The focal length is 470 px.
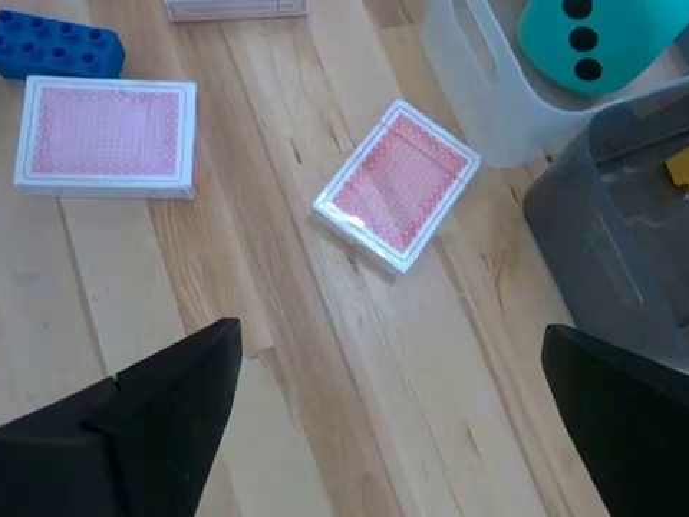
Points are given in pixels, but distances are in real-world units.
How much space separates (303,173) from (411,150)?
0.068 metres

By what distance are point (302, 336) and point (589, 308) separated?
0.167m

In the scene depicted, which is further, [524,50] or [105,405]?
[524,50]

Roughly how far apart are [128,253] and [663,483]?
0.857 feet

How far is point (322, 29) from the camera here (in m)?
0.317

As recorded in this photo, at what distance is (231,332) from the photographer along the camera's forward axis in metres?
0.100

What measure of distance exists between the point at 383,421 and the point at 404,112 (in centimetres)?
18.4

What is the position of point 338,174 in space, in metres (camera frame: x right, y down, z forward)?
(-0.004, -0.049, 0.272)

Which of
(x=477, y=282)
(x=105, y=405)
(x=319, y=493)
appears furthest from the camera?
(x=477, y=282)

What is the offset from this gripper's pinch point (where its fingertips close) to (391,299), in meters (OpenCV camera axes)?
(0.016, 0.006, 0.169)

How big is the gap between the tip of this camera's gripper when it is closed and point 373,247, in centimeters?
15.8

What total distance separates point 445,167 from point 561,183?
66 millimetres

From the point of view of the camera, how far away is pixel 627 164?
319 millimetres

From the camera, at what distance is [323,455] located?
0.827 feet

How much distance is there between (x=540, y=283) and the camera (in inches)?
11.53

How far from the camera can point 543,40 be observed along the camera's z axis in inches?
11.77

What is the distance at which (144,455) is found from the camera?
6.7cm

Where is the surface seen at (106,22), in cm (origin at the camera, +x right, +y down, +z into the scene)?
(-15.2, -15.1, 29.7)

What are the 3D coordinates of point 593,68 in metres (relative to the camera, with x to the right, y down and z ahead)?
(0.158, -0.121, 0.292)

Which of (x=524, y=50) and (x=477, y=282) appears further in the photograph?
(x=524, y=50)

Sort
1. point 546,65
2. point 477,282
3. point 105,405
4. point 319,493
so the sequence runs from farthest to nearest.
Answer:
point 546,65
point 477,282
point 319,493
point 105,405

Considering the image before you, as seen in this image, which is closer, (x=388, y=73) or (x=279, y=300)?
(x=279, y=300)

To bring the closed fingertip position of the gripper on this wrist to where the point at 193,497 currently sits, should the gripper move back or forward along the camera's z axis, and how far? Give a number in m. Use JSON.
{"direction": "back", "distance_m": 0.025}

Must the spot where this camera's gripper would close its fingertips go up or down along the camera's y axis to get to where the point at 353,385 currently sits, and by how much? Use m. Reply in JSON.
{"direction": "down", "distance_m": 0.053}

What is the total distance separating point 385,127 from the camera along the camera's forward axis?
28.5 centimetres

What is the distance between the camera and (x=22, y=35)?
26.4 centimetres

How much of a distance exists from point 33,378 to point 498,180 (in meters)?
0.295
